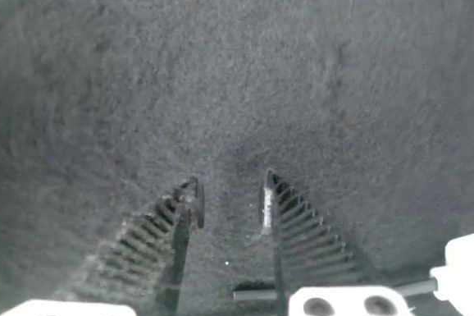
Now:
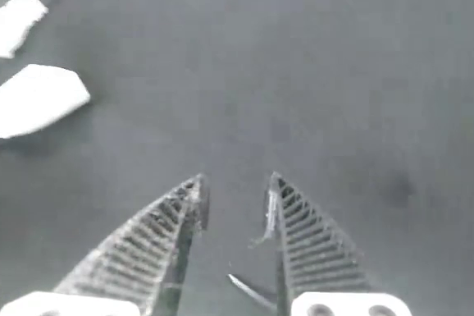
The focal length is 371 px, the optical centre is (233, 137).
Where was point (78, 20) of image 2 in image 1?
out of view
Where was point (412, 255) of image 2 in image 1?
[381, 191]
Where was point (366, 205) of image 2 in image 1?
[273, 142]
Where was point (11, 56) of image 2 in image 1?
out of view
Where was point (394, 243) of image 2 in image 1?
[343, 183]
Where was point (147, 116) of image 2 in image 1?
out of view
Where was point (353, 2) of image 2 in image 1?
out of view
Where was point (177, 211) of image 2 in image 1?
on the gripper
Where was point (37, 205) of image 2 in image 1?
out of view
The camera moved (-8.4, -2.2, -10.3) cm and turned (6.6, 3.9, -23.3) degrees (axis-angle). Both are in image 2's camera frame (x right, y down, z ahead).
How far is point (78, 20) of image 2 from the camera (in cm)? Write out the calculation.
Match in image 1: out of view, so can't triangulate
Estimated depth ≈ 22.7 cm
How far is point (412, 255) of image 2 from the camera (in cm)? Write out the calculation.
Match in image 1: (381, 191)
Lens distortion: small
Corrected for the turn = (381, 191) rotated by (-6.6, -3.9, 23.3) degrees = (315, 283)
Shift in x = 315 - 412 = -97 px
Pixels from centre = 315 - 233 = 82 px
Depth = (focal length × move right - pixels from centre × move ahead) / shift = (371 × (-8.4) - 82 × (-10.3)) / (-97) = (-3116.4 - (-844.6)) / (-97) = -2271.8 / (-97) = 23.4 cm
